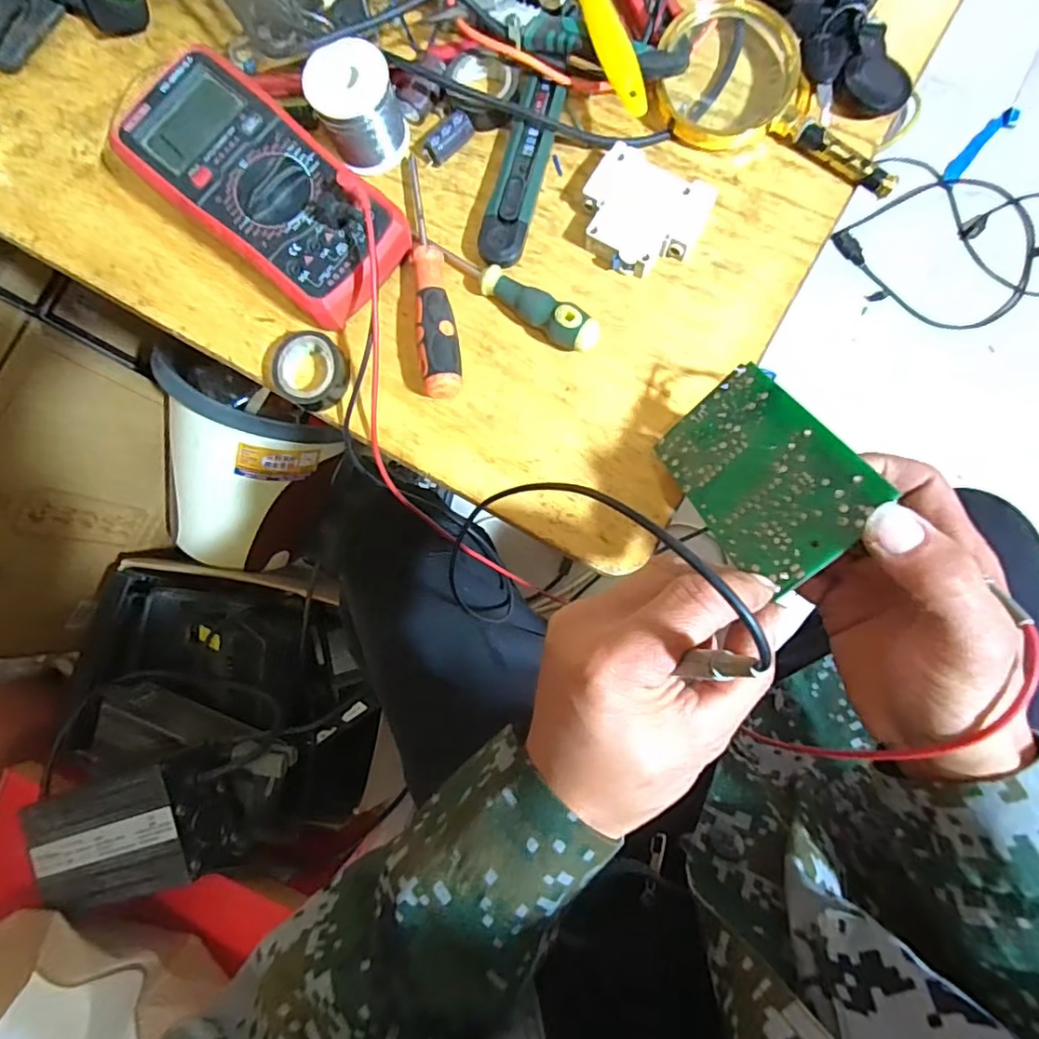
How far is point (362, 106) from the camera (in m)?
0.35
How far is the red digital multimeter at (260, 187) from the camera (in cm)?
37.1
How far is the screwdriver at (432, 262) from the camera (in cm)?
36.9
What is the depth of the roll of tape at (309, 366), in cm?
37.2
